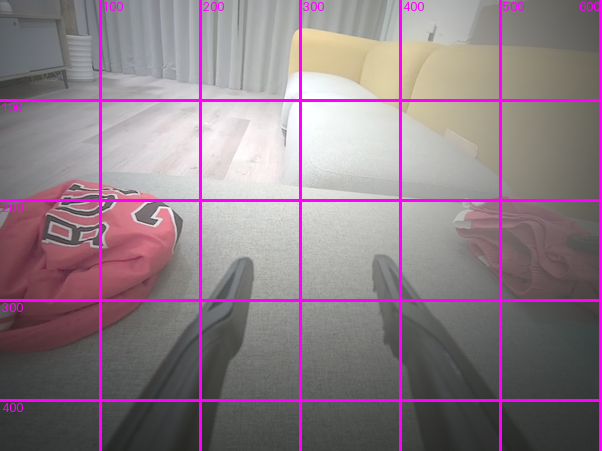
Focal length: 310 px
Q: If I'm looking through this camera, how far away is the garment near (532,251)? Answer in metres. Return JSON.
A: {"estimate_m": 0.28}
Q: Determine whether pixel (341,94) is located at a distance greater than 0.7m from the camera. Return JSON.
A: {"estimate": true}
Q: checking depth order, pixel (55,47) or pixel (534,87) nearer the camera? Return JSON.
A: {"estimate": "pixel (534,87)"}
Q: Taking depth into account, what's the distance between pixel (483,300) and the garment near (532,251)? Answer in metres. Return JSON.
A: {"estimate_m": 0.07}
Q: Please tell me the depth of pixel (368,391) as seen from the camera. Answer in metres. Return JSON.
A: {"estimate_m": 0.20}
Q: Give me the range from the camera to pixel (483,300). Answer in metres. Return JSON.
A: {"estimate_m": 0.28}
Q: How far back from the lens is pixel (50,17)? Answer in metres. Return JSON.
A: {"estimate_m": 2.22}
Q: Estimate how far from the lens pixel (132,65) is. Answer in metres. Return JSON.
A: {"estimate_m": 3.45}
